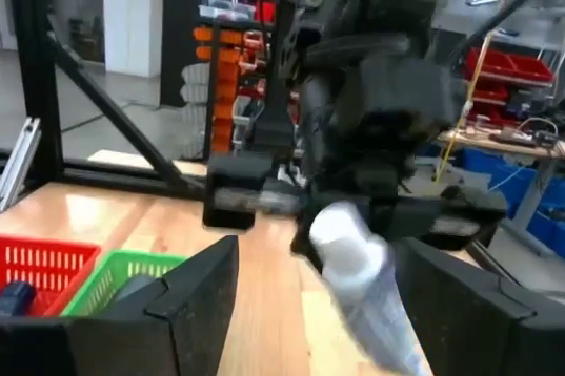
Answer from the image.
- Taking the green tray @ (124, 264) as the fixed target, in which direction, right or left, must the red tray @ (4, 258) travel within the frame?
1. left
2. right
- 2. right
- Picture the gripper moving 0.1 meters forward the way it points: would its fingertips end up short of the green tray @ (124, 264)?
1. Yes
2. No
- 1. Yes
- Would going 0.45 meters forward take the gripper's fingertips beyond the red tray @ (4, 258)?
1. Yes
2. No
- 1. Yes
